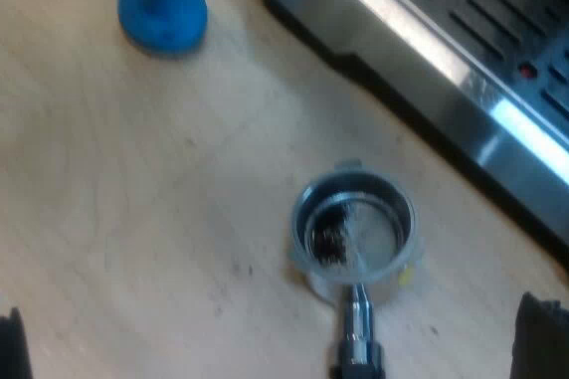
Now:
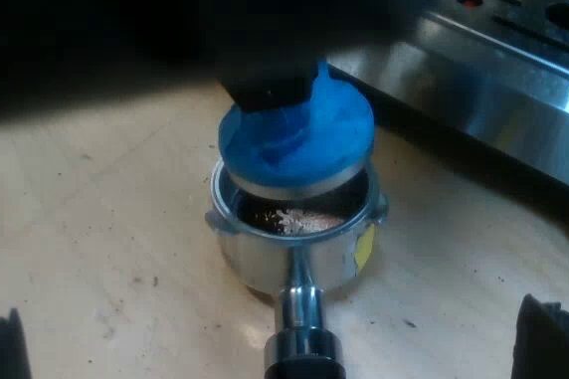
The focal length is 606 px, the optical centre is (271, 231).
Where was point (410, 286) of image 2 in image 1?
[438, 300]
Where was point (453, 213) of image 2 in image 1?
[478, 240]
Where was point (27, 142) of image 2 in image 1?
[138, 119]
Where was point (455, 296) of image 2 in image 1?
[469, 312]
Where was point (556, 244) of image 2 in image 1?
[547, 278]
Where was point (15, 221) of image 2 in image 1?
[136, 199]
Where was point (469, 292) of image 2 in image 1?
[479, 310]
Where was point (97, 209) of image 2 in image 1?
[202, 197]
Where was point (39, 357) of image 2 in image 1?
[166, 324]
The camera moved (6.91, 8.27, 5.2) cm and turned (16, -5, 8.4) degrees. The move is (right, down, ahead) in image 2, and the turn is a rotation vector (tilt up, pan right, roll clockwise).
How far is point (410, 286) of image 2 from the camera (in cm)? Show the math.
In image 1: (438, 300)
Lens distortion: small
With the camera's turn undone = (438, 300) rotated by (-16, 5, -8.4) degrees = (533, 453)
Parallax in y = 453 - 286 = 167 px
Pixels from centre = 453 - 231 = 222 px
Depth = (focal length * move down - pixels from centre * move ahead) / parallax = (606 * 8.27 - 222 * 5.2) / 167 = (5011.62 - 1154.4) / 167 = 3857.22 / 167 = 23.1 cm
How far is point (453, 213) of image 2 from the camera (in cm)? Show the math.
In image 1: (478, 240)
Lens distortion: small
With the camera's turn undone = (478, 240) rotated by (-16, 5, -8.4) degrees = (560, 380)
Parallax in y = 380 - 213 = 167 px
Pixels from centre = 380 - 231 = 149 px
Depth = (focal length * move down - pixels from centre * move ahead) / parallax = (606 * 8.27 - 149 * 5.2) / 167 = (5011.62 - 774.8) / 167 = 4236.82 / 167 = 25.4 cm
